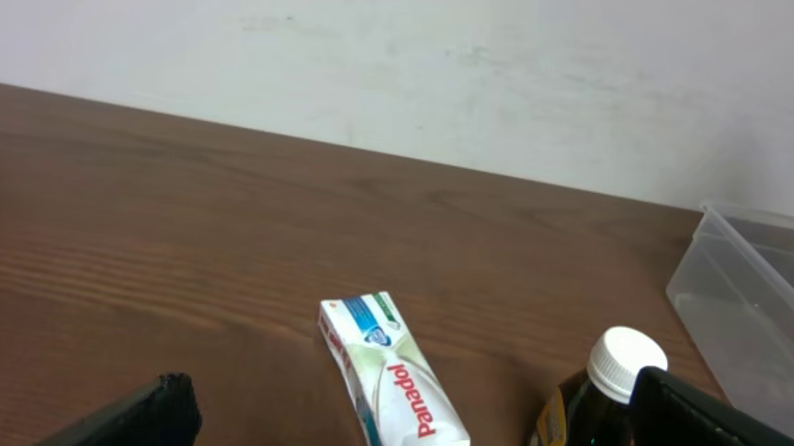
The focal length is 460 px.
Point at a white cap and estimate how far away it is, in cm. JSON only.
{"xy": [627, 351], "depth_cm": 20.7}
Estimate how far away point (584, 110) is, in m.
0.575
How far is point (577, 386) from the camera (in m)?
0.226
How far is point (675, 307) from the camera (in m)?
0.440
